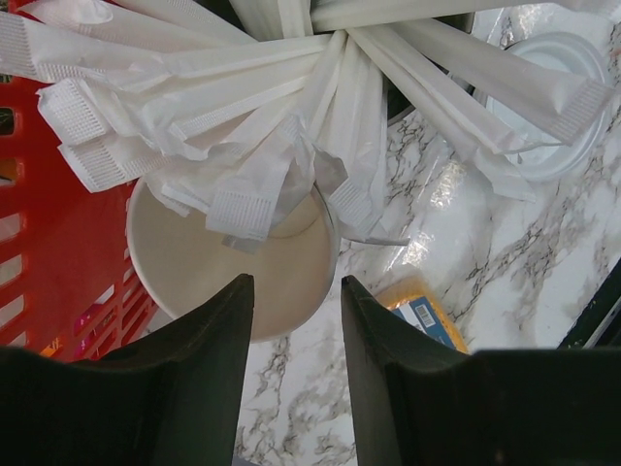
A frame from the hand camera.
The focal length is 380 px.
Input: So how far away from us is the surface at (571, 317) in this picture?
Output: The surface at (571, 317) lies at roughly 12.8 inches from the camera.
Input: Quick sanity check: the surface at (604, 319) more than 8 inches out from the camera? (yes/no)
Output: Yes
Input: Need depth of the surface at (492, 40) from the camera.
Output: The surface at (492, 40) lies at roughly 10.6 inches from the camera.
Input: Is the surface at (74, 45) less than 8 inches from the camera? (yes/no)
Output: Yes
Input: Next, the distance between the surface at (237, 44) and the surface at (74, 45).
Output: In the real scene, the surface at (237, 44) and the surface at (74, 45) are separated by 2.7 inches, point to point.
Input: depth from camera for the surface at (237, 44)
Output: Relative to the camera, the surface at (237, 44) sits at a depth of 5.9 inches.
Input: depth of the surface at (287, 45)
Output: Along the camera's viewing axis, the surface at (287, 45) is 6.3 inches out.
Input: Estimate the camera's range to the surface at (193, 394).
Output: Seen from the camera, the surface at (193, 394) lies at a depth of 2.8 inches.
